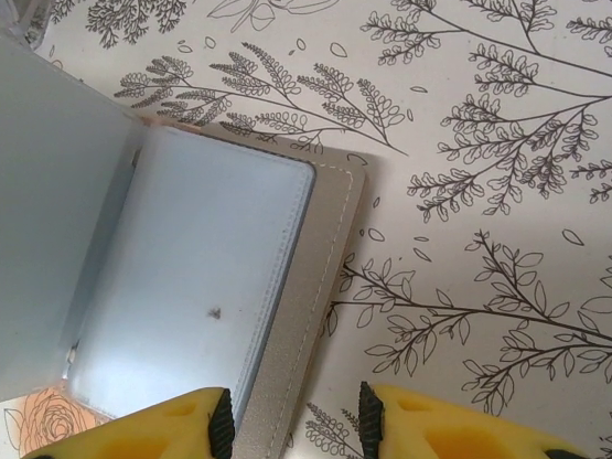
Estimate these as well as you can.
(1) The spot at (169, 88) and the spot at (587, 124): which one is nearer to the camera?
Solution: The spot at (587, 124).
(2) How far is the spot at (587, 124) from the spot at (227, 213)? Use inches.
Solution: About 3.9 inches.
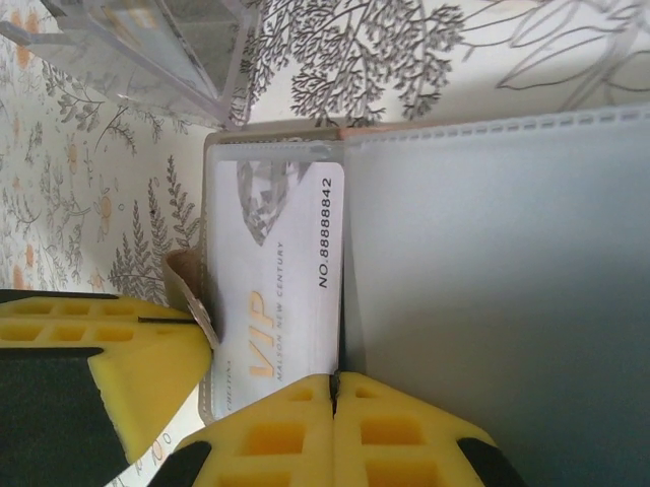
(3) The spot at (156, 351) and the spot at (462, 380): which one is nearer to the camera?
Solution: The spot at (462, 380).
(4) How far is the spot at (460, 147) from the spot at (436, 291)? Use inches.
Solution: About 1.1 inches.
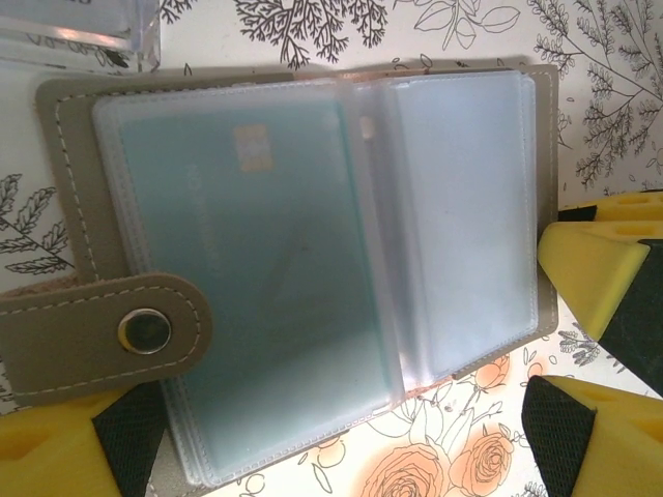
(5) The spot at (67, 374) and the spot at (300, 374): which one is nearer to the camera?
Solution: The spot at (67, 374).
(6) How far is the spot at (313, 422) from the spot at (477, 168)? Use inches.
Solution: About 3.7 inches.
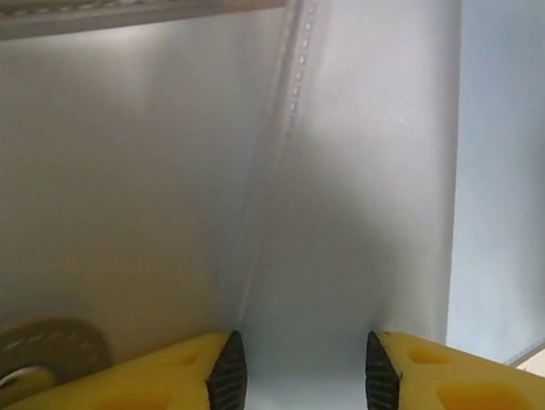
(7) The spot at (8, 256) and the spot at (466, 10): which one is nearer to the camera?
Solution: The spot at (8, 256).
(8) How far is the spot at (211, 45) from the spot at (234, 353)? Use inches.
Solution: About 2.1 inches.
